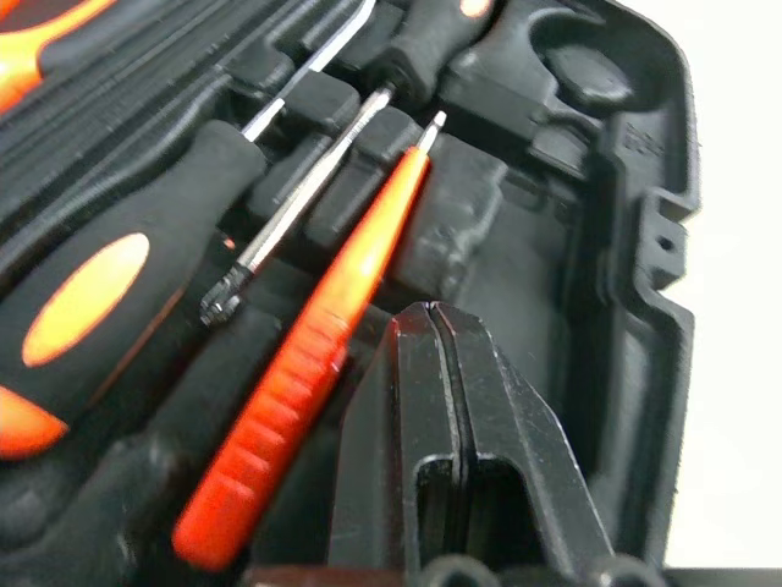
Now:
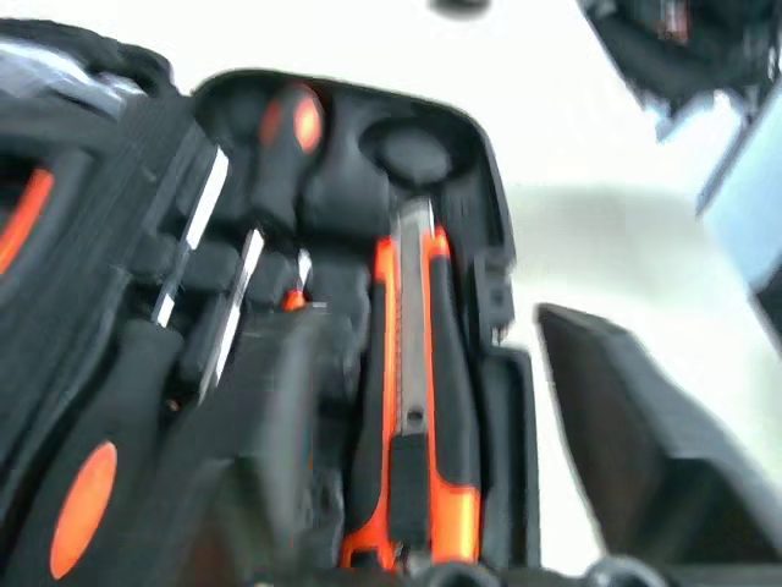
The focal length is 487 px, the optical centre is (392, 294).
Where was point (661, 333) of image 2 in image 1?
out of view
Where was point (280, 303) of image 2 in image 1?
[392, 164]
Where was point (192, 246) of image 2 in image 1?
[311, 69]
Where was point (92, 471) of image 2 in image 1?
[113, 257]
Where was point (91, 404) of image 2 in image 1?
[137, 190]
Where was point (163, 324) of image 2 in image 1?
[249, 139]
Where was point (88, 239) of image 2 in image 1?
[197, 21]
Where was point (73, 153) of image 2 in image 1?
out of view
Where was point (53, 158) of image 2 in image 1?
out of view
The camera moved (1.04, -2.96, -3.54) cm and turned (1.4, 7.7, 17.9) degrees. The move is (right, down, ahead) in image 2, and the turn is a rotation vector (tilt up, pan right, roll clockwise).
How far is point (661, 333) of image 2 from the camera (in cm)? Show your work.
Same point in image 1: out of view, so can't triangulate
Estimated depth ≈ 20.8 cm
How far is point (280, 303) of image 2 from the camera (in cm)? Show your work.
Same point in image 1: (392, 164)
Lens distortion: small
With the camera's turn undone = (392, 164) rotated by (-1.4, -7.7, -17.9) degrees = (289, 191)
Parallax in y = 191 − 303 = -112 px
Pixels from centre = 191 − 294 = -103 px
Depth = (focal length × move down − pixels from centre × move ahead) / parallax = (487 × (-2.96) − (-103) × (-3.54)) / (-112) = (-1441.52 − 364.62) / (-112) = -1806.14 / (-112) = 16.1 cm
